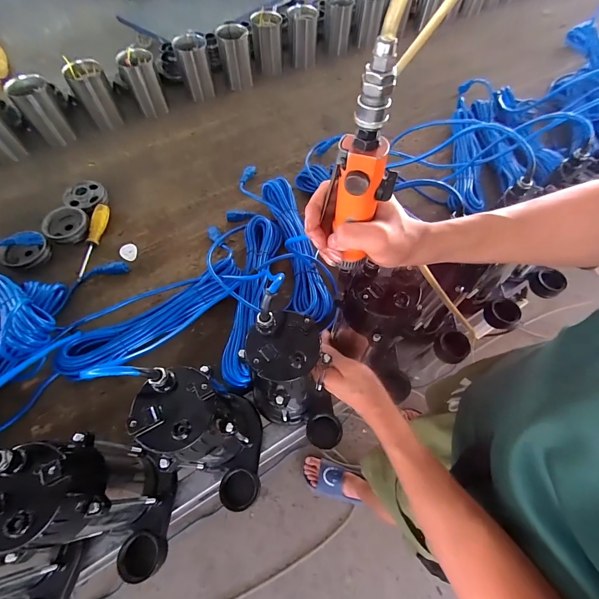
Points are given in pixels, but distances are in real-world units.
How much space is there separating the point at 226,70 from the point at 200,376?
98.1 cm

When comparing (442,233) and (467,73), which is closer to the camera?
(442,233)

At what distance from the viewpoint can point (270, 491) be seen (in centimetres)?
118.1

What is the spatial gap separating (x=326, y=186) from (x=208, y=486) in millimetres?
471

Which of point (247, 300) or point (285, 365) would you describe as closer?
point (285, 365)

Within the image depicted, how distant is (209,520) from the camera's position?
1.125 m

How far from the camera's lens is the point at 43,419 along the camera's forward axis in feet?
1.769

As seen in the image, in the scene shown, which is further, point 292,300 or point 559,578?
point 292,300

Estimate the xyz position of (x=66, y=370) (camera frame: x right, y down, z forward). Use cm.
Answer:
(-39.5, 12.0, 53.8)

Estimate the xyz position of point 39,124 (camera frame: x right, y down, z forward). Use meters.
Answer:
(-0.670, -0.451, 0.819)

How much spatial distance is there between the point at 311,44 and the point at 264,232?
2.524ft

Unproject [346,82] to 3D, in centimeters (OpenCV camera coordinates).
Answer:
(15.2, -69.6, 101.6)

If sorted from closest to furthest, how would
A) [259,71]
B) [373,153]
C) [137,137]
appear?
[373,153] < [137,137] < [259,71]

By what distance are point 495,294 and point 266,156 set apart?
0.647 metres

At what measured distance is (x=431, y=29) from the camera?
0.293m

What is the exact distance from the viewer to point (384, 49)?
7.40 inches

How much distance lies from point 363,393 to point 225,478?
0.234 meters

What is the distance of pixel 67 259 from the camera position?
2.245ft

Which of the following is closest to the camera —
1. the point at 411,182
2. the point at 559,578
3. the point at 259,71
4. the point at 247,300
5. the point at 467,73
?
the point at 559,578

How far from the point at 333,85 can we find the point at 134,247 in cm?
79.5

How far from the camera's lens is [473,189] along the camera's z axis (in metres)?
0.747

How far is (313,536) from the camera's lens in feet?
3.694

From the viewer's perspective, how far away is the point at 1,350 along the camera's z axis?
504 mm
